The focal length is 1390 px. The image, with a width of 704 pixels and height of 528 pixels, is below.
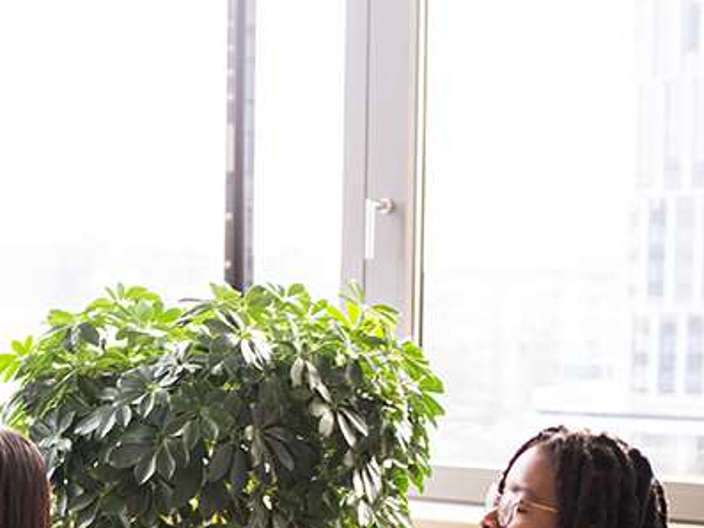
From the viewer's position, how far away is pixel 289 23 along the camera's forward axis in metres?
3.86

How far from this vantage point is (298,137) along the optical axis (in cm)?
384

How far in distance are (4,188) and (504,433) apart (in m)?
1.40

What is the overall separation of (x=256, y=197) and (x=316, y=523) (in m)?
1.35

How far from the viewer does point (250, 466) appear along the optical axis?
8.48ft

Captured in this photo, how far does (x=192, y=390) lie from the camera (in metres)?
2.63

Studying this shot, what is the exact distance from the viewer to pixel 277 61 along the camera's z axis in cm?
387

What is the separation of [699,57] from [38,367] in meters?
1.71

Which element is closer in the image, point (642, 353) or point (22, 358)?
point (22, 358)

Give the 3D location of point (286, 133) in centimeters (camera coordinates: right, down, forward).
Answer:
(-18, -36, 386)

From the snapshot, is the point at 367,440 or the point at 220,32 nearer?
the point at 367,440

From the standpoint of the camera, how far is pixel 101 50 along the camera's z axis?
366cm

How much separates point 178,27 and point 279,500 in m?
1.59

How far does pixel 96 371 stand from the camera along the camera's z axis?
2.71 meters

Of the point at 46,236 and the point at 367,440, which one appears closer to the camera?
the point at 367,440

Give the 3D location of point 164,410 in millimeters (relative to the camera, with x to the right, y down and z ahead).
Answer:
(-354, 278, 2618)

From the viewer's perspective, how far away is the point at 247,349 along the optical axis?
2.61m

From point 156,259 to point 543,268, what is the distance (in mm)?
991

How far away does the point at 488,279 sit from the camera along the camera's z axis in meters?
3.63

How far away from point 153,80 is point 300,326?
1228 mm

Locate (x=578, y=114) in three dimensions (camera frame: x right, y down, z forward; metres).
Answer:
(0.53, -0.36, 3.55)
